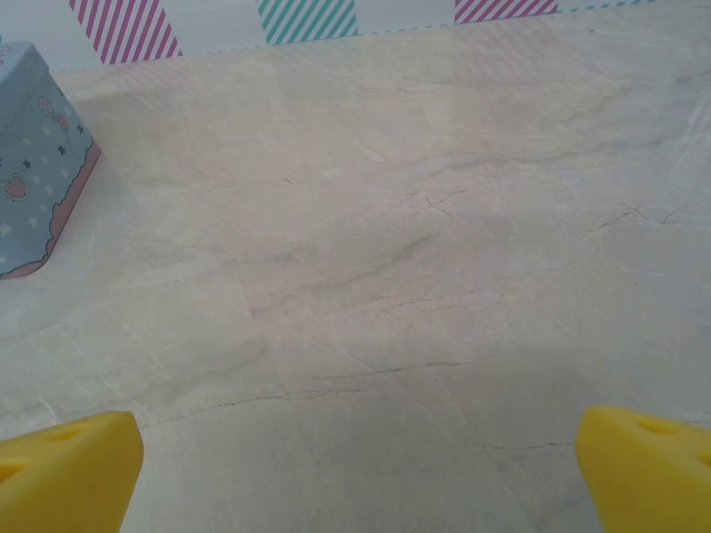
(1) please estimate depth for the spot at pixel column 567, row 118
Solution: The camera is 265 mm from the spot at pixel column 567, row 118.
(2) Tell me how far it is between the spot at pixel column 617, row 60 and the spot at pixel column 251, row 179.
Solution: Around 262 mm, point to point.
(3) Farther one, the spot at pixel column 617, row 60 or the spot at pixel column 164, row 481?
Solution: The spot at pixel column 617, row 60, by depth.
(4) From where this photo was taken, how far away is the spot at pixel column 80, row 212?
Solution: It's about 273 mm away.
